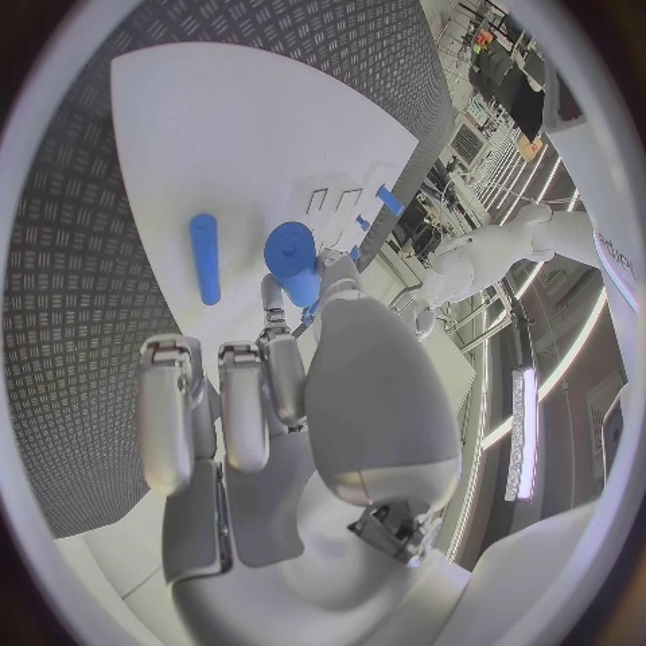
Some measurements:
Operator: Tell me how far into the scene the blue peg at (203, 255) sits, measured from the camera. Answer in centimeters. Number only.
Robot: 8
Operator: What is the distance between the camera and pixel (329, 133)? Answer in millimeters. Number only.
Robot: 106
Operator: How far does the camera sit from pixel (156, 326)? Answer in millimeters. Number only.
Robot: 101
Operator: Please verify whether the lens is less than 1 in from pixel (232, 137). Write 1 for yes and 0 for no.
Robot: 0
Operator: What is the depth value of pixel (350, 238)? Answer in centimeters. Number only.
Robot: 30
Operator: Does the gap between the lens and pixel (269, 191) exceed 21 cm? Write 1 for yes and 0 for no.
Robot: 0
